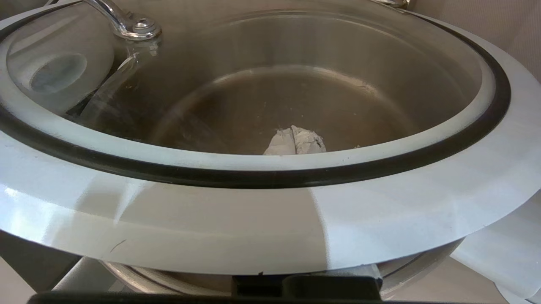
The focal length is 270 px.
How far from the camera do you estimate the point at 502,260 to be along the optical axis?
15.1cm

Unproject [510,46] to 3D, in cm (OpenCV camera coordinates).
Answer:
(25.2, -11.1, 28.1)

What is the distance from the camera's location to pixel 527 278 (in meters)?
0.149

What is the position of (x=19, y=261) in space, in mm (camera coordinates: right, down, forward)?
(-252, 109, 273)

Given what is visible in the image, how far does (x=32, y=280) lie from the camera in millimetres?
258

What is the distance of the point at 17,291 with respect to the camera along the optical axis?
0.252 m

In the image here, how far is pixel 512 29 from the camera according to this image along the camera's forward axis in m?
0.272

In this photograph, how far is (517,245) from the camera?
153 mm

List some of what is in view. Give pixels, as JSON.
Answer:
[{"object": "lid", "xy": [270, 211]}]

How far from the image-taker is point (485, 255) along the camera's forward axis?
6.06 inches

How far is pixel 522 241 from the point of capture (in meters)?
0.153
